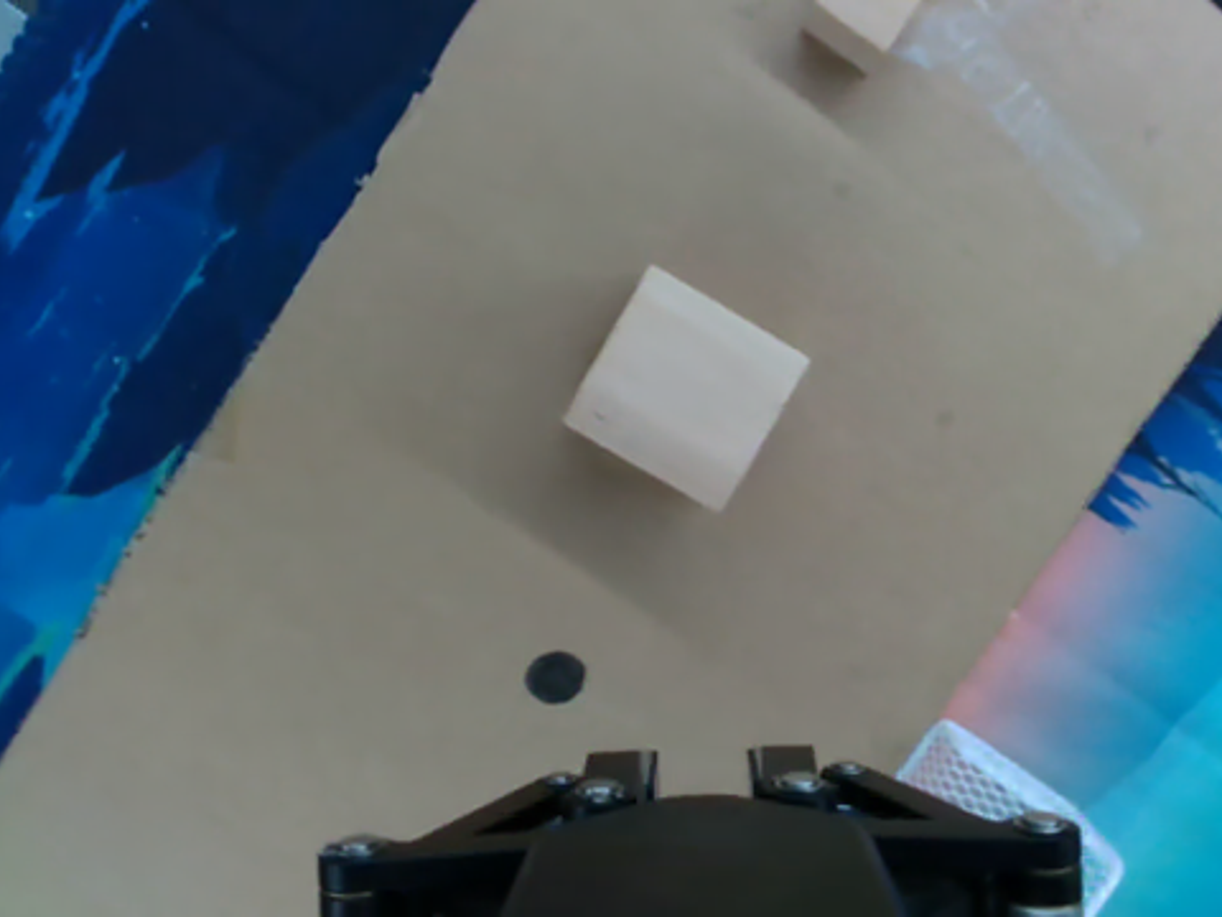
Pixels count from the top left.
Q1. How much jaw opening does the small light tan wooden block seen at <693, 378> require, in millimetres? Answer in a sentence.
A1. A grasp on the small light tan wooden block seen at <693, 378> requires a jaw opening of about 60mm.

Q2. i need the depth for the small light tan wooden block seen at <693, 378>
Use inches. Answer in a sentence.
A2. The distance between the lens and the small light tan wooden block seen at <693, 378> is 14.7in.

